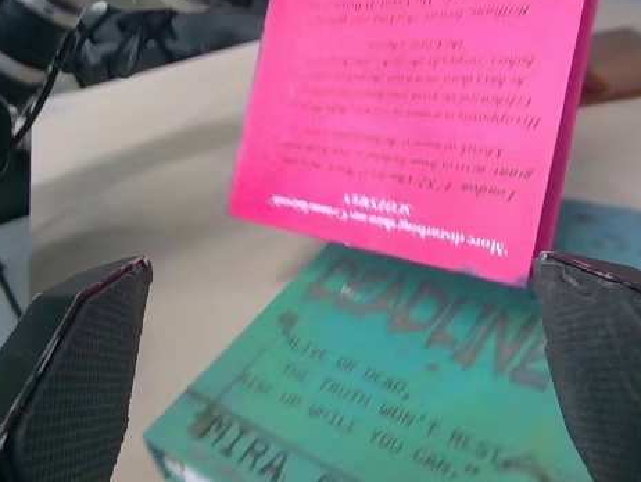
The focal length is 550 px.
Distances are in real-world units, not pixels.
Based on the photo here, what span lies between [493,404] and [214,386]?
12.1cm

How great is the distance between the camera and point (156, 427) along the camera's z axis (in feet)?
0.784

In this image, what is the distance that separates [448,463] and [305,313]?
0.345ft

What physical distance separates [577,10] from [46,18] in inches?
13.24

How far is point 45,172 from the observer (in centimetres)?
53.7

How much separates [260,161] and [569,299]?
225 mm

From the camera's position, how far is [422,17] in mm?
248

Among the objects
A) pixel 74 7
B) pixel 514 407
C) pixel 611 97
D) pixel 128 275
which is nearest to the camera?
pixel 128 275

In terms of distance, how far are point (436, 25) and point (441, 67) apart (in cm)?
2.0

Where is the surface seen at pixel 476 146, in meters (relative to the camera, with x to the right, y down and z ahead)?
(0.065, -0.039, 0.230)

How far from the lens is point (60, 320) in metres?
0.069

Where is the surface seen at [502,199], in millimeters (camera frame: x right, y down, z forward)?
(73, -17, 223)

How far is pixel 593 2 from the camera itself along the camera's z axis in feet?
0.692

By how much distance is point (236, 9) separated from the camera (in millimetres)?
335

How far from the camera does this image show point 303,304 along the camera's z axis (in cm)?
29.0

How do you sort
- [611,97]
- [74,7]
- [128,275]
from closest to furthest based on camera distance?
[128,275], [74,7], [611,97]

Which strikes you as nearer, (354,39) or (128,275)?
(128,275)

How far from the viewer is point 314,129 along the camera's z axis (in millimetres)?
278

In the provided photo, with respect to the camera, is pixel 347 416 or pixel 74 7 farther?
pixel 74 7

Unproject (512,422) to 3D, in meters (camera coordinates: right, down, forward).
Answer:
(0.073, 0.069, 0.215)

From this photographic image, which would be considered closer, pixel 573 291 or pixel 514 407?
pixel 573 291

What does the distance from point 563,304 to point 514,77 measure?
15.7 cm

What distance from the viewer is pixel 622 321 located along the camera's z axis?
0.248 feet
